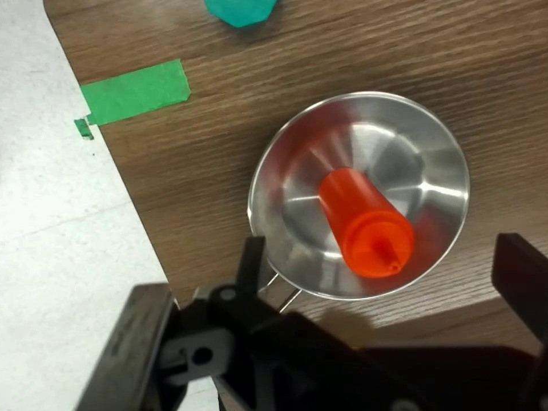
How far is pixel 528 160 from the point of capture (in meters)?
0.27

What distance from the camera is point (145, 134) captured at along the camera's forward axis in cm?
26.4

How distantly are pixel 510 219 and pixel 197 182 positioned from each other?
220 mm

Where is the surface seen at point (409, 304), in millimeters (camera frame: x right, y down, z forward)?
(104, 76, 315)

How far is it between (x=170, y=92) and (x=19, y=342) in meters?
1.18

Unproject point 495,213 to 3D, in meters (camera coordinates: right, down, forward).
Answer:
(0.157, 0.006, 0.286)

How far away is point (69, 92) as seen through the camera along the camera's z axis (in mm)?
936

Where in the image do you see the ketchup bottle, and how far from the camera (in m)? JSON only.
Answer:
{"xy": [365, 222], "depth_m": 0.178}

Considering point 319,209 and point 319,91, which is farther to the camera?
point 319,209

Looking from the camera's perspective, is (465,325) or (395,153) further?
(465,325)

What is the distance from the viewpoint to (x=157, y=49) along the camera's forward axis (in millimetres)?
246

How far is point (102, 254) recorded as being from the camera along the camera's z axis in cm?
107.9

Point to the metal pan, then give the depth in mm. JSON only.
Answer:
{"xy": [406, 153], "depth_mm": 256}

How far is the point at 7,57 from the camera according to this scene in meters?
0.90

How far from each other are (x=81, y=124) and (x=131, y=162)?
30.70 inches

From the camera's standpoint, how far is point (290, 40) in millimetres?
243

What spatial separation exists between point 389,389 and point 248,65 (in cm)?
21.4

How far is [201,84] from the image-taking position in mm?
252

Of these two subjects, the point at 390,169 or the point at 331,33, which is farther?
the point at 390,169
